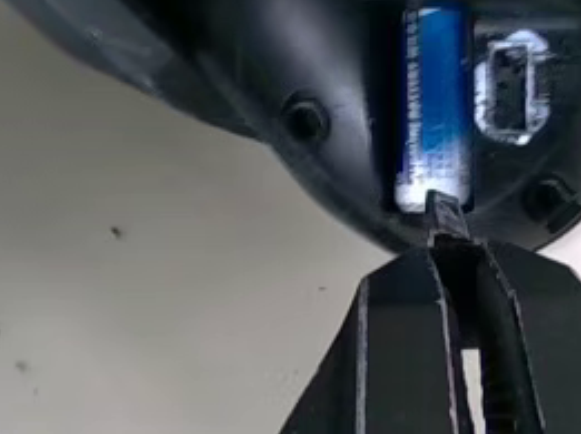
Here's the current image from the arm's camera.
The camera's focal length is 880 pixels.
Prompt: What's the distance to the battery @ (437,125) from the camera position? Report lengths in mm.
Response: Roughly 137 mm.

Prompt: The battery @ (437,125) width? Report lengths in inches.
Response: Roughly 0.4 in.

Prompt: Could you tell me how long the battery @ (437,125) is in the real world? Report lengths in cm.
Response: Roughly 2.9 cm.

